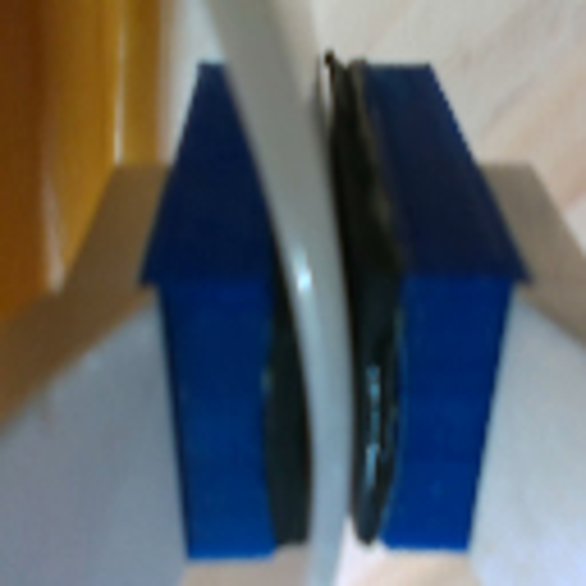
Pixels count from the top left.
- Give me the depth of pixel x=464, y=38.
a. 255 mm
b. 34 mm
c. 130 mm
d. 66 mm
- c
